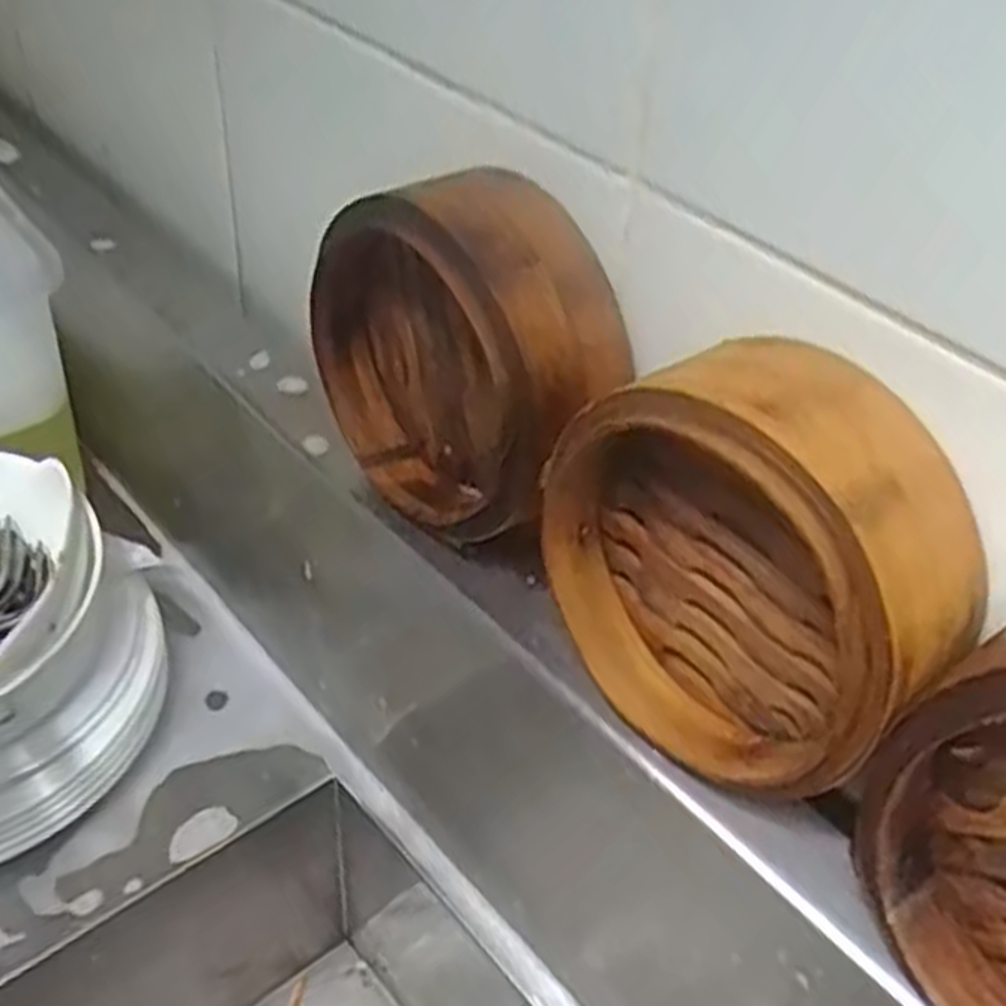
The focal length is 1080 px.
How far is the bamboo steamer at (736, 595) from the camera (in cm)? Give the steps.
Edge pixels: (767, 336), (767, 797)
Physical span ≈ 15.7 cm
Apparent span = 797 − 336 = 461 px
Depth = focal length × physical span / apparent span = 1080 × 15.7 / 461 = 36.8 cm
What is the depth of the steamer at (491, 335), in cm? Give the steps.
Edge pixels: (417, 182), (529, 521)
Physical span ≈ 14.6 cm
Apparent span = √((529 − 417)² + (521 − 182)²) = 357 px
Depth = focal length × physical span / apparent span = 1080 × 14.6 / 357 = 44.2 cm
